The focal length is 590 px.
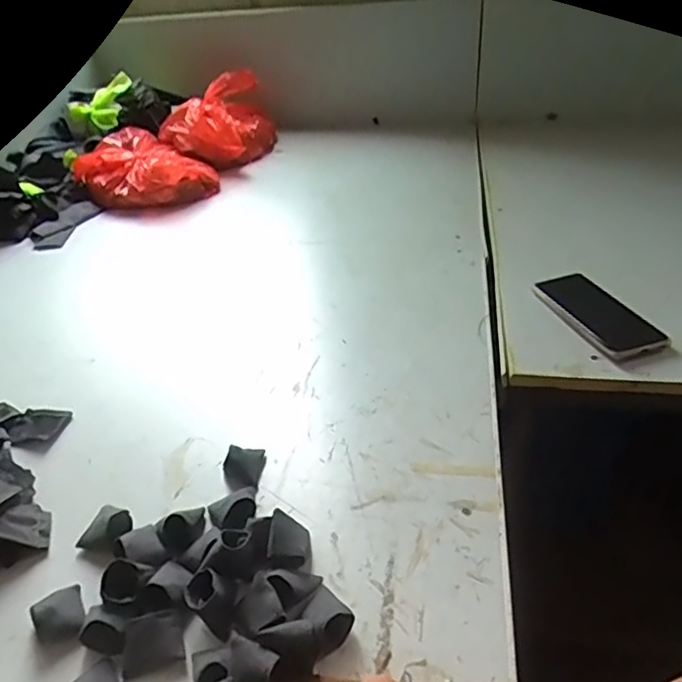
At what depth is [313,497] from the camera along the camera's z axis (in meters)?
0.53

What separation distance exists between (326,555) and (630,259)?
2.049 feet

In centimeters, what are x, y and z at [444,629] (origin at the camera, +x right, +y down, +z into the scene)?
(7.5, 20.8, 42.6)

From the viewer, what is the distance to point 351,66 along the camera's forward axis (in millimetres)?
1244

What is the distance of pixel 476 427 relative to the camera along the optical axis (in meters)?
0.57

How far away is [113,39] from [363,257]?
0.90 m

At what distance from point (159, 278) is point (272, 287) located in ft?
0.61

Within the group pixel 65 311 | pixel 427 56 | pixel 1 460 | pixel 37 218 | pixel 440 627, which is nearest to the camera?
pixel 440 627

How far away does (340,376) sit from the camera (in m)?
0.66

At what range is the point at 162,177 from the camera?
40.35 inches

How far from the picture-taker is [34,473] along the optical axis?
0.56 metres

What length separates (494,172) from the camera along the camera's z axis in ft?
3.20

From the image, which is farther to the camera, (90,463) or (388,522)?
(90,463)

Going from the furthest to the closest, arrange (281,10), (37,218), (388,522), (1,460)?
(281,10)
(37,218)
(1,460)
(388,522)

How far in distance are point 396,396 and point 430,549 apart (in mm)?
180

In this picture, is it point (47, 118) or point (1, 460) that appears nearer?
point (1, 460)

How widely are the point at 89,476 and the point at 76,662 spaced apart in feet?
0.59

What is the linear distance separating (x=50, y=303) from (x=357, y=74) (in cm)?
78.8

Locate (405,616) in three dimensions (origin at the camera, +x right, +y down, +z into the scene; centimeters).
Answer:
(4.7, 20.3, 43.5)

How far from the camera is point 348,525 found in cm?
50.0

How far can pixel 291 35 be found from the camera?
1.34m

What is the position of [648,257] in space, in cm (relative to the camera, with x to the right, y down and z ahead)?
(43.1, -11.7, 82.7)

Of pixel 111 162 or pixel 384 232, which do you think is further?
pixel 111 162
